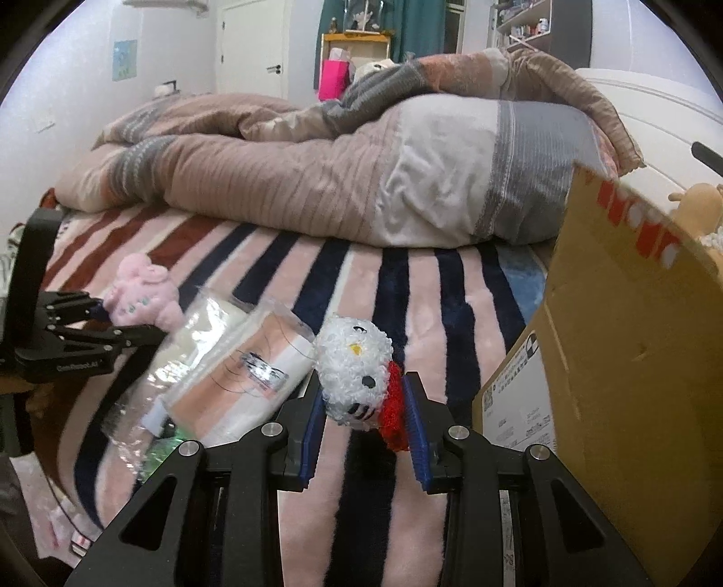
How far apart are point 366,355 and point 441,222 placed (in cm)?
25.0

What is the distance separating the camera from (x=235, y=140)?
1.121 feet

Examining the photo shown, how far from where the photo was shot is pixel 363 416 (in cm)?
10.5

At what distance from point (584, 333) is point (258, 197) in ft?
1.155

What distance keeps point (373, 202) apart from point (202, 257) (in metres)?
0.219

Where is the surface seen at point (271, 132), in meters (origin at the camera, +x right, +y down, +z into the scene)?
(-0.164, -0.324, 0.419)

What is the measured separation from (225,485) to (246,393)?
0.354 ft

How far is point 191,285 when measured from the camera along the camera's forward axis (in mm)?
263

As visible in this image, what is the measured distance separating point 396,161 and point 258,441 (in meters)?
0.323

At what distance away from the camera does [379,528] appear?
126mm

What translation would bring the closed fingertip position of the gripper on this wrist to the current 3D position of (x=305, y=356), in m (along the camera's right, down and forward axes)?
(-0.041, -0.001, 0.070)

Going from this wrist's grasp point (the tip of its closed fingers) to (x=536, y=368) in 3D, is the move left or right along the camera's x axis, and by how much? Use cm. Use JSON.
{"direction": "right", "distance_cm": 8.1}

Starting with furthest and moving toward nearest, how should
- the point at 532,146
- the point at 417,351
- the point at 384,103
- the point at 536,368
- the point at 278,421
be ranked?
1. the point at 384,103
2. the point at 532,146
3. the point at 417,351
4. the point at 536,368
5. the point at 278,421

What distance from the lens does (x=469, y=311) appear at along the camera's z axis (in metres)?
0.265

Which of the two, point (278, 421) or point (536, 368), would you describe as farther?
point (536, 368)

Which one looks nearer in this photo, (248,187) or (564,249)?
(564,249)

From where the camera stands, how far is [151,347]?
0.655 feet

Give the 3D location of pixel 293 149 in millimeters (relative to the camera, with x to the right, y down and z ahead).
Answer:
(-93, -222, 335)

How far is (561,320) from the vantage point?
0.303 feet

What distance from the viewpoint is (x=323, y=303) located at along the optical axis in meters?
0.258

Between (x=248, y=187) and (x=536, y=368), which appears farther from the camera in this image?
(x=248, y=187)

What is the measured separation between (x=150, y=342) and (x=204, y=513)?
0.643 ft

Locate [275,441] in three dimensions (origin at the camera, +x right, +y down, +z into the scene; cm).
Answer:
(-2.5, 3.9, 7.3)

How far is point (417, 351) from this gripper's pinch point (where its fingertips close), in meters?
0.105

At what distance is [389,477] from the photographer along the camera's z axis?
15.0 cm

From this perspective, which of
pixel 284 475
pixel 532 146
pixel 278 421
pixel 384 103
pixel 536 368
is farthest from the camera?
pixel 384 103

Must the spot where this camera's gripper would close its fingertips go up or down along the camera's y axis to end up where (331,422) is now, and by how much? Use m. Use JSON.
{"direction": "down", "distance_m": 0.041}
